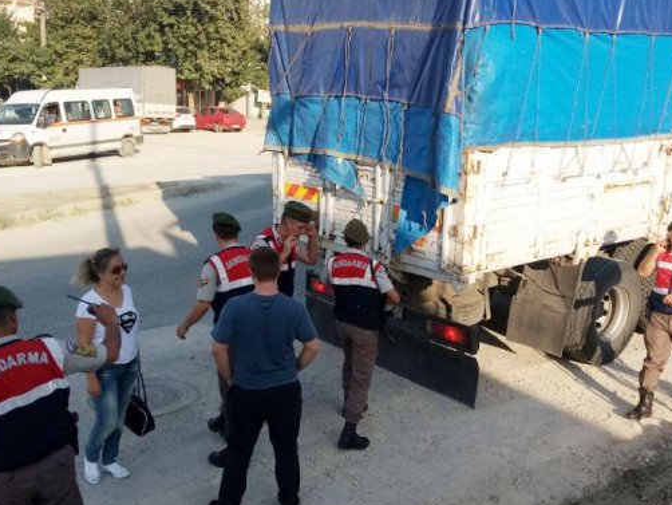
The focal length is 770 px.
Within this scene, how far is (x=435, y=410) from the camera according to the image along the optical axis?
6.32 metres

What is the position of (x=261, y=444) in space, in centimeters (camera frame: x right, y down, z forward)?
(-55, 142, 571)

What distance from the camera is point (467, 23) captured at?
215 inches

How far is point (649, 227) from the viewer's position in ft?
24.8

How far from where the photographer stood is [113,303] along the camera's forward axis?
186 inches

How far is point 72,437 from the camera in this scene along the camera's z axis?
3664mm

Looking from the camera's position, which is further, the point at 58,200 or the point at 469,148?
the point at 58,200

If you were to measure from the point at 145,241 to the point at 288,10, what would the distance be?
6.31m

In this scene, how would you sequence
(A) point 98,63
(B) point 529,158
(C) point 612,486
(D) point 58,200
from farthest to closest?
(A) point 98,63, (D) point 58,200, (B) point 529,158, (C) point 612,486

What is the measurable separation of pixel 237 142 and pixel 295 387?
96.1 ft

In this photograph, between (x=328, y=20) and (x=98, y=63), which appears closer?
(x=328, y=20)

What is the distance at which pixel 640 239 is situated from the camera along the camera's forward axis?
24.8ft

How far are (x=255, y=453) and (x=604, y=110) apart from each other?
13.6 ft

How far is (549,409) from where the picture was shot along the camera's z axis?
645cm

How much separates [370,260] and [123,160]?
773 inches

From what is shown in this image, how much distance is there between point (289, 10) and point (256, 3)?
41.5 metres

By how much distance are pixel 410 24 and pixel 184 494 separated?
12.5ft

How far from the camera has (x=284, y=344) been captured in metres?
4.43

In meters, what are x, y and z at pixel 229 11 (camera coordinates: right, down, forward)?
(-5.74, -13.03, 41.57)

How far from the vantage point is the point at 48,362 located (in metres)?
3.51

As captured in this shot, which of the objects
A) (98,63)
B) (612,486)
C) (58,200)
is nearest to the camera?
(612,486)

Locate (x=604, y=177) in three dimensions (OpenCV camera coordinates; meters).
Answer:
(2.43, -0.68, 6.90)

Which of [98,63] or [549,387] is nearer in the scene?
[549,387]
